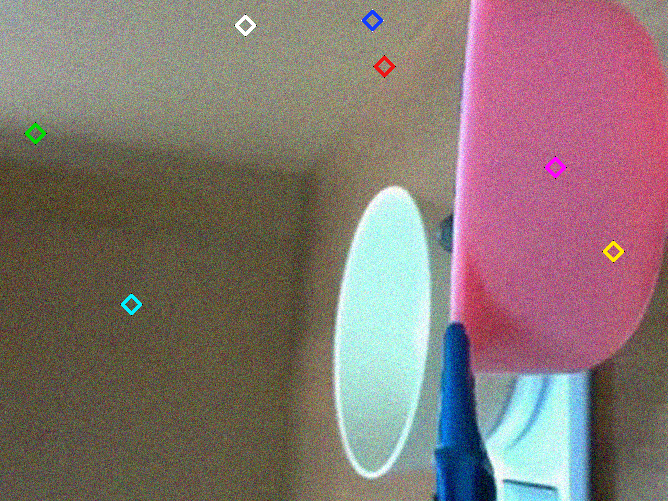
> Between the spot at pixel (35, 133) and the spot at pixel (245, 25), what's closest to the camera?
the spot at pixel (245, 25)
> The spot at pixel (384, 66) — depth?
33.7 in
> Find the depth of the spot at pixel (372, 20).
30.1 in
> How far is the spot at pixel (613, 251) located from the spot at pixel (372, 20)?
26.8 in
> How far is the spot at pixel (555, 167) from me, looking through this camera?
4.8 in
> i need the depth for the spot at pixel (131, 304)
45.7 in
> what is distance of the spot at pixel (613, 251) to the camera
4.8 in
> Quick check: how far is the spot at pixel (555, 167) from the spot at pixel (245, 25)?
28.3 in
